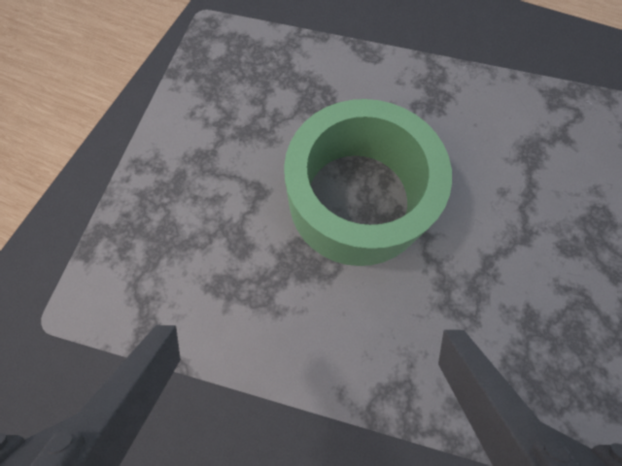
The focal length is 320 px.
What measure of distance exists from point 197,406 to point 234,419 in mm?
25

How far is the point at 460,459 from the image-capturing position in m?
0.194

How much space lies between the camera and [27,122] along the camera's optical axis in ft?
3.550

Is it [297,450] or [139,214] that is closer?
[297,450]

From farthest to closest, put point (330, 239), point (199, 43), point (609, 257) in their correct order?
point (199, 43), point (609, 257), point (330, 239)

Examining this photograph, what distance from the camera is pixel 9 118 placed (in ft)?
3.566

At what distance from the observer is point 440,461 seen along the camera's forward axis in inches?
7.62

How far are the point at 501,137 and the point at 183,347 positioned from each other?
0.951 feet

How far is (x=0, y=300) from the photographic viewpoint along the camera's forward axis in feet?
0.734

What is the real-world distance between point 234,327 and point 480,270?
0.176 m

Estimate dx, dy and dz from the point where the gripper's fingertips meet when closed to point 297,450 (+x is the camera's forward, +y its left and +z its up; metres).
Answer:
(0.072, 0.007, -0.089)

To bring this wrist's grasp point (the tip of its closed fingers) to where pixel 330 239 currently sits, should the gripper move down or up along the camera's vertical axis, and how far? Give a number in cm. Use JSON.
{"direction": "up", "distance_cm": 4.0}

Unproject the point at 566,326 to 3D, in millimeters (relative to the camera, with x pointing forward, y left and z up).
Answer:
(217, -172, -63)

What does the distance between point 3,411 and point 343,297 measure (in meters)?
0.227

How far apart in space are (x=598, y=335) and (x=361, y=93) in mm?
248

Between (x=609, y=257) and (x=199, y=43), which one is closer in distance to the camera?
(x=609, y=257)

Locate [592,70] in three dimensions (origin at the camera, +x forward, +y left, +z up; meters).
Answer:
(0.285, -0.249, 0.144)

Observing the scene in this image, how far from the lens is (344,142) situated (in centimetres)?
23.8

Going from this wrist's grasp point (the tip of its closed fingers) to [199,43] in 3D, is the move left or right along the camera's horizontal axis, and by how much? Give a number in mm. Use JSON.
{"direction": "left", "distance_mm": 101}

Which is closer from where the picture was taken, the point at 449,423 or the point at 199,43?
the point at 449,423

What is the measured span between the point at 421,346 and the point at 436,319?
0.068 ft

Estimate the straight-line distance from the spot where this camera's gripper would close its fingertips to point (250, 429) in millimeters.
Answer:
115

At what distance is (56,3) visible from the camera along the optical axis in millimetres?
1253

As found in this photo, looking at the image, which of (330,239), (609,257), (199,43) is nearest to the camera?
(330,239)

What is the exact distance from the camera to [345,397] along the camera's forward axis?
20.4 centimetres

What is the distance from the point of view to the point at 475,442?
0.196 m

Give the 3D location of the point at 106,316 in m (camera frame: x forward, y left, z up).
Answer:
(0.220, 0.139, -0.057)
